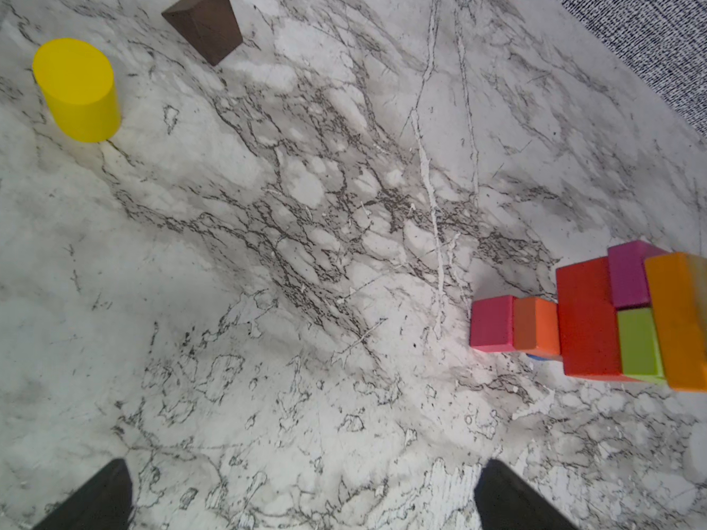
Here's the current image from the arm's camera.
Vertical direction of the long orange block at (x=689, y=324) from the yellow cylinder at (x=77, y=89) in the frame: down
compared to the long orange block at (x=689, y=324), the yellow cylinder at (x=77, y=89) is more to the left in this shot.
